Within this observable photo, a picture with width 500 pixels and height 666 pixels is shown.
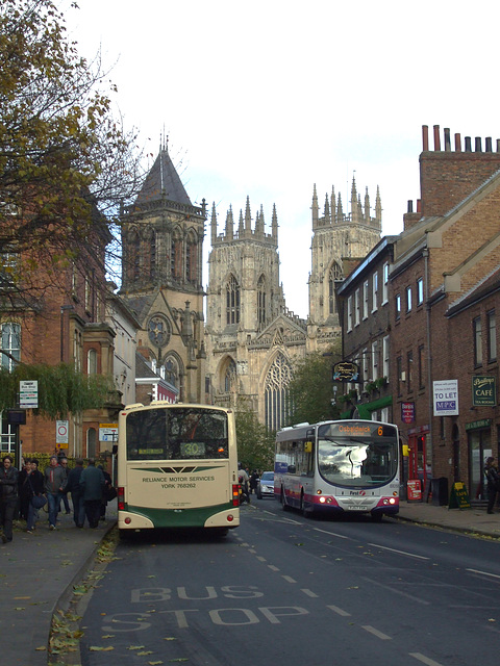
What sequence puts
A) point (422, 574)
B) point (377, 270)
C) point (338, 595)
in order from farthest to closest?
1. point (377, 270)
2. point (422, 574)
3. point (338, 595)

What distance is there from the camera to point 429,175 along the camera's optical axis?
41812mm

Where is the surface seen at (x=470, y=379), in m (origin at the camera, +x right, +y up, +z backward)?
(7.01, -1.48, -33.34)

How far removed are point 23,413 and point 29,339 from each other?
708 inches

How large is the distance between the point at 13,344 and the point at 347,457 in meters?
17.8

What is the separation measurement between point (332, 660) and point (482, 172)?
117 ft

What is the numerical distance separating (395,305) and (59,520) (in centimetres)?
2025

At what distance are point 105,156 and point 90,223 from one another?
1.78m

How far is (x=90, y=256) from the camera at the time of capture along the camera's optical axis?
19.9m

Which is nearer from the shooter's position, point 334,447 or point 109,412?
point 334,447

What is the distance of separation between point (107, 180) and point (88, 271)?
1679 millimetres

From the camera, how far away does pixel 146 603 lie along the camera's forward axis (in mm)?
11695

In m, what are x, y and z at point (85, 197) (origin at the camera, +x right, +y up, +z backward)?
(-2.92, 2.42, -18.66)

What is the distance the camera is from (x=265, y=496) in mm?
58375

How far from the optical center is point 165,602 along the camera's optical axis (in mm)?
11742

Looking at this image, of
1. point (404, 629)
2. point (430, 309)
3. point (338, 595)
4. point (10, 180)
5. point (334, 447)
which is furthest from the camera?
point (430, 309)

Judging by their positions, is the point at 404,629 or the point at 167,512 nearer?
the point at 404,629

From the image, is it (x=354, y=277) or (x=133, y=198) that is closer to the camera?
(x=133, y=198)

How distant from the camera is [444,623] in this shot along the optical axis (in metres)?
9.95

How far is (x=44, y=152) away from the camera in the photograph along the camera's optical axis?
17.8m

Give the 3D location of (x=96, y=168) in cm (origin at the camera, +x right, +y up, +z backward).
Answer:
(-250, 269, -1703)

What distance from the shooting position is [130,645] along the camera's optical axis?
9125 millimetres

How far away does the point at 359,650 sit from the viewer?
861 cm
